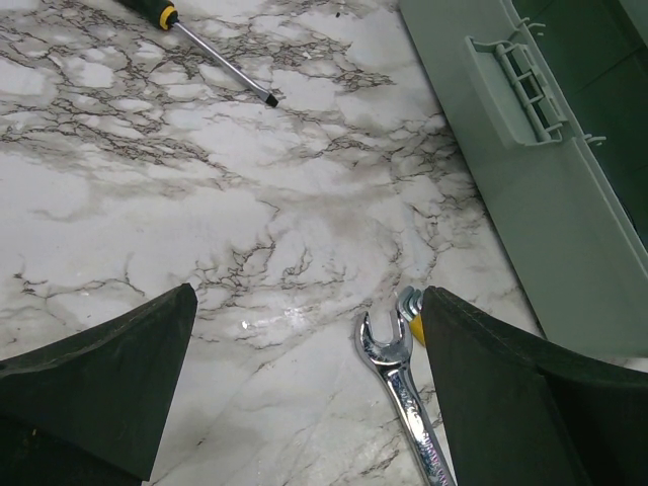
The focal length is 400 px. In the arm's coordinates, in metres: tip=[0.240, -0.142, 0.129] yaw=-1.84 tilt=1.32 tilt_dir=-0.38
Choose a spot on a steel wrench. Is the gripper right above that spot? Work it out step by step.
Steel wrench: at (400, 390)
Where the gripper would land: (247, 348)
Offset right in the image: about 0.106 m
Offset up in the image: about -0.023 m
Image right, in the arm's axes = (cos(yaw), sin(yaw)) = (cos(-1.84), sin(-1.84)) = (-0.266, -0.964)
Image up, in the arm's axes = (-sin(yaw), cos(yaw)) = (0.964, -0.266)
Move = offset right * image right + offset up * image up = 0.106 * (-0.266, -0.964) + (-0.023) * (0.964, -0.266) = (-0.050, -0.096) m
Target = tip + move = (0.240, -0.142) + (-0.050, -0.096) = (0.190, -0.238) m
Length of the move = sqrt((-0.050)^2 + (-0.096)^2) = 0.108 m
Lined up (within 0.02 m)? 0.108 >= 0.02, so no
